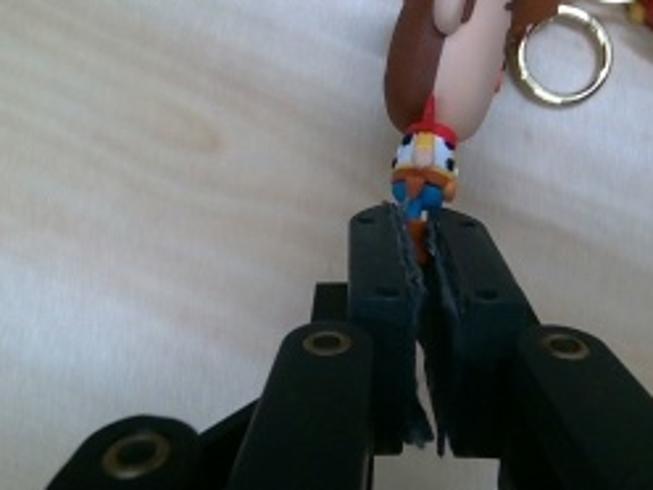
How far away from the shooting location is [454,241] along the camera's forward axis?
0.289ft

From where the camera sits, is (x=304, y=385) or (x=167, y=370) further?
(x=167, y=370)

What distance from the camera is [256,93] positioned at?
5.46 inches

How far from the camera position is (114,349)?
0.139 metres

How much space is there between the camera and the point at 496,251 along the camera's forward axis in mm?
85

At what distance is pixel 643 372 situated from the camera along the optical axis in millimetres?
128

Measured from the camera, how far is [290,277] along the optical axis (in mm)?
136

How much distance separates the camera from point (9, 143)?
5.65 inches

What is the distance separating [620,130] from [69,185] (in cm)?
13.2

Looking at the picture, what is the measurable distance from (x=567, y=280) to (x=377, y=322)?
7.3 cm

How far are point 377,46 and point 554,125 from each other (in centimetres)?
4.6

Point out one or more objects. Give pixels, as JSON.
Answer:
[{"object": "metal ring", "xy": [562, 54]}, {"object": "small cowboy figure keychain", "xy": [459, 48]}]

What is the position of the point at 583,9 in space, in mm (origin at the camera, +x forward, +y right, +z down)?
(133, 62, -57)

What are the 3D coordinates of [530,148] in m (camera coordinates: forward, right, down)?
(0.132, 0.048, -0.023)

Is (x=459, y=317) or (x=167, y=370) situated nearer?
(x=459, y=317)

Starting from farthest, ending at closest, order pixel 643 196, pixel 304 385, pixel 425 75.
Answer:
pixel 643 196, pixel 425 75, pixel 304 385

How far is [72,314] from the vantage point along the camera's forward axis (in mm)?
140

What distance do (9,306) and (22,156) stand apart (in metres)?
0.036
